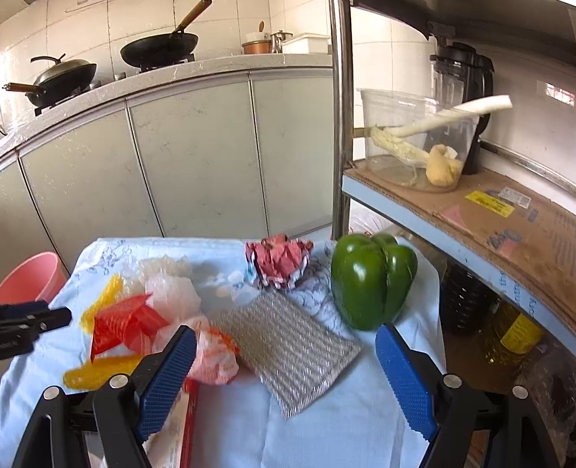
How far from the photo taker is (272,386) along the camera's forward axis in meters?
0.199

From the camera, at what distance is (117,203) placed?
0.715 meters

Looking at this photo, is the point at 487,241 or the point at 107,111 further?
the point at 107,111

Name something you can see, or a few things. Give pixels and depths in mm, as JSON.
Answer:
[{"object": "silver pouch", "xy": [289, 350], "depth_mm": 230}, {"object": "pepper", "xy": [370, 281], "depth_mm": 208}]

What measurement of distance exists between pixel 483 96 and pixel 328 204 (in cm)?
85.7

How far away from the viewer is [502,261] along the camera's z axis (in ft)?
0.836

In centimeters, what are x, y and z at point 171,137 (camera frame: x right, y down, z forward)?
(-35.2, -29.8, 72.0)

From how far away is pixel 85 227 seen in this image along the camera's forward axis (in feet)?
2.229

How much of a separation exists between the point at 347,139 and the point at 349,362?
0.394 meters

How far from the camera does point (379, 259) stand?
21.0cm

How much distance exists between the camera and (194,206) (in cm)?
86.5

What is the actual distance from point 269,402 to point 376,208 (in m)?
0.366

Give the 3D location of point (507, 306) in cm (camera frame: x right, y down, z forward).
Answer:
(51.9, 15.8, 45.4)

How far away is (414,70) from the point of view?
2.050 feet

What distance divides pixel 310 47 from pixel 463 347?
1.061 metres

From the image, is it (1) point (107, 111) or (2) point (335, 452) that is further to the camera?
(1) point (107, 111)

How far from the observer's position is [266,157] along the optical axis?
919mm

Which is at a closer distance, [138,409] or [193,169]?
[138,409]
